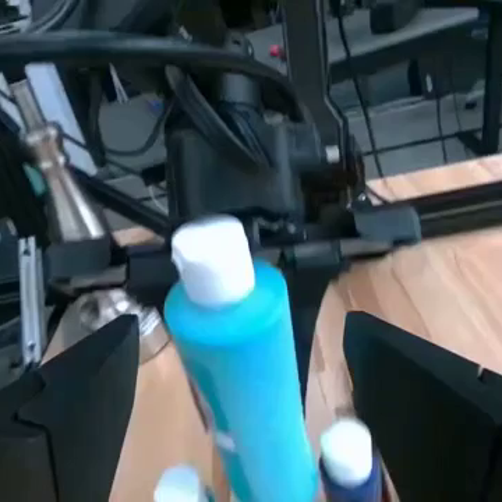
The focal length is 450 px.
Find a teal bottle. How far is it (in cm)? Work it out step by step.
Position in the image: (227, 311)
Edge pixels: (188, 371), (293, 353)
Apparent size = sqrt((293 - 188)**2 + (371 - 353)**2) = 107 px
True size ~ 3.8 cm
Depth = focal length * true size / apparent size = 450 * 3.8 / 107 = 16.0 cm
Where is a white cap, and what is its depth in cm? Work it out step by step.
Position in the image: (208, 243)
Edge pixels: (179, 270), (250, 252)
Apparent size = sqrt((250 - 179)**2 + (270 - 252)**2) = 73 px
True size ~ 2.4 cm
Depth = focal length * true size / apparent size = 450 * 2.4 / 73 = 14.8 cm
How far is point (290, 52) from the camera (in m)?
0.46
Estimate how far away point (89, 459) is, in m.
0.07
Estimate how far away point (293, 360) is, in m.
0.17
